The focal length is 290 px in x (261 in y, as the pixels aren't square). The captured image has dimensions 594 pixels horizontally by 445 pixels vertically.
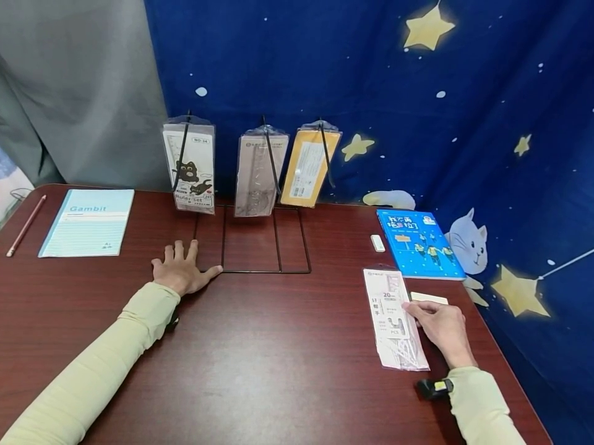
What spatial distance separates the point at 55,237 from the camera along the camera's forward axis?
54.7 centimetres

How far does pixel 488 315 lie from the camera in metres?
0.629

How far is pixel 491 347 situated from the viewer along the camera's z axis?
1.943ft

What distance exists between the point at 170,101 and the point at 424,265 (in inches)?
25.38

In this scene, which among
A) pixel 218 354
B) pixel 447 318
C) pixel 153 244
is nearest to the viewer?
pixel 218 354

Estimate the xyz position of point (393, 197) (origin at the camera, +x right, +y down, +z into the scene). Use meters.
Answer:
(0.250, -0.073, 0.790)

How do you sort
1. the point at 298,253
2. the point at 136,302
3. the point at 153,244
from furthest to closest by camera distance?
1. the point at 298,253
2. the point at 153,244
3. the point at 136,302

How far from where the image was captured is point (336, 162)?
0.668m

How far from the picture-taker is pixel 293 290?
23.46 inches

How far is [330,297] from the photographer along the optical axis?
0.604m

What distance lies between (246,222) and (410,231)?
412 millimetres

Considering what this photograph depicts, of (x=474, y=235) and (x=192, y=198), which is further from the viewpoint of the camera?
(x=474, y=235)

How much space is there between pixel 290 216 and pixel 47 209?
1.803ft

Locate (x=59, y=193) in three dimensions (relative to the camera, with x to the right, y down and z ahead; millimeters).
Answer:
(-549, -76, 627)

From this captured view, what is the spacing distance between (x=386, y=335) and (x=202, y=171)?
47.9 cm

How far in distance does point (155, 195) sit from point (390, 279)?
23.15 inches

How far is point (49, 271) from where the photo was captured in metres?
0.504

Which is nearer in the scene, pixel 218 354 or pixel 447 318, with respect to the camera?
pixel 218 354

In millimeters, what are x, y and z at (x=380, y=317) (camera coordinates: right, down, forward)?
(162, 205, 588)

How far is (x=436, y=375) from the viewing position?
52.3cm

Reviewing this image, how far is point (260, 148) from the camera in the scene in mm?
504

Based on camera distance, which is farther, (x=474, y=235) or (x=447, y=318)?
(x=474, y=235)

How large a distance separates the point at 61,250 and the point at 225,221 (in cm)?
33.2
